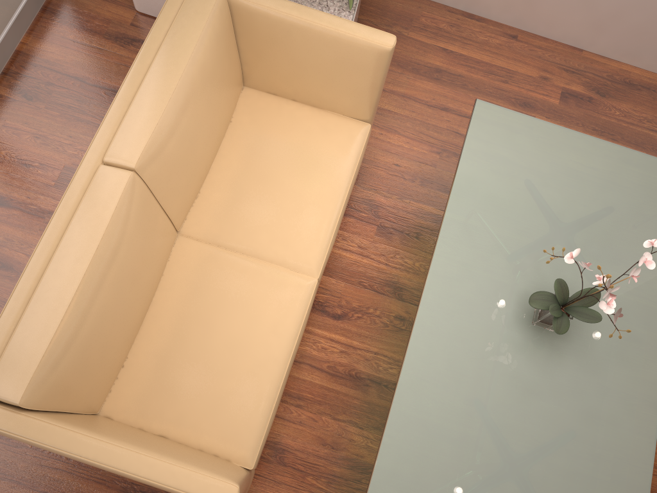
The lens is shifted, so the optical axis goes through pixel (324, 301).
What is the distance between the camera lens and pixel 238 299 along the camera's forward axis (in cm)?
216

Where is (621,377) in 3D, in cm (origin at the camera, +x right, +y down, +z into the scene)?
(108, 27, 205)

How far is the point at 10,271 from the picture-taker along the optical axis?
2550 millimetres

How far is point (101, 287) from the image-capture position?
178cm

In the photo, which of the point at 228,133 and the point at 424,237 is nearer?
the point at 228,133

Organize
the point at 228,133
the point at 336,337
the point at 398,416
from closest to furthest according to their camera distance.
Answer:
the point at 398,416 < the point at 228,133 < the point at 336,337

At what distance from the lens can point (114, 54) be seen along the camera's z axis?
294 centimetres

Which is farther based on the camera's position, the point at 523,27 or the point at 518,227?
the point at 523,27

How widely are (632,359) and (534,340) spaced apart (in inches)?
14.6

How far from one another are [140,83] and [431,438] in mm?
1586

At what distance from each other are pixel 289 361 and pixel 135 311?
0.58 m

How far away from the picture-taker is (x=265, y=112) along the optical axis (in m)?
2.44

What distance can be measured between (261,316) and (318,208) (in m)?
0.51

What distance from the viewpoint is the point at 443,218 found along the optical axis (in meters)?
2.19

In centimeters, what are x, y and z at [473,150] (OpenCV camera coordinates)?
(60, -61, 229)

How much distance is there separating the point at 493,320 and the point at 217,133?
1.30 meters

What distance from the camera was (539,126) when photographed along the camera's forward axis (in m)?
2.35

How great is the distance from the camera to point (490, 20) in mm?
3218

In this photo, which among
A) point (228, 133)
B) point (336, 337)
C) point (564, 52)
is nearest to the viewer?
point (228, 133)

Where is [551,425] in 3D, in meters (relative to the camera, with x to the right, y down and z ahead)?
(0.79, 0.43, 1.98)

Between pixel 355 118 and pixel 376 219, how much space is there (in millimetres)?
514

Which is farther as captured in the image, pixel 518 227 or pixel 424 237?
pixel 424 237

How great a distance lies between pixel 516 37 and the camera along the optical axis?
3.20m
